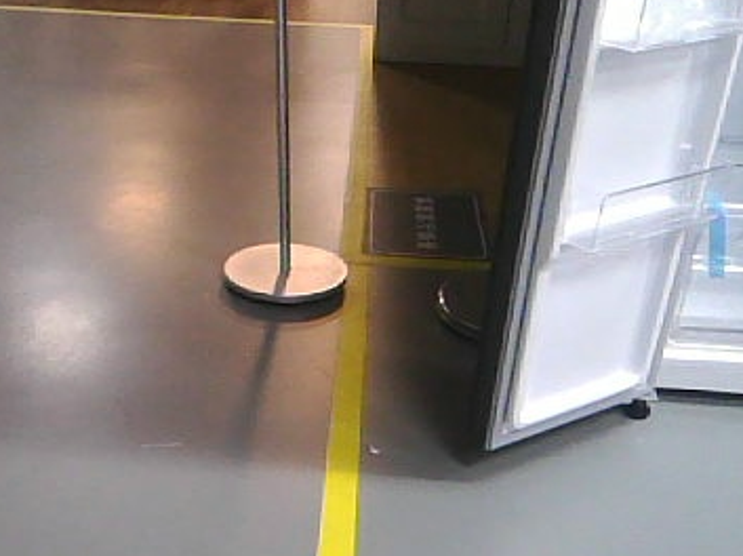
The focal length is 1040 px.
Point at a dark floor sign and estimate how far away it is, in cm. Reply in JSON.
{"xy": [422, 224], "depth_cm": 258.4}
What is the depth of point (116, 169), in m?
2.888
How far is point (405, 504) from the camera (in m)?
1.603
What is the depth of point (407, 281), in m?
2.296
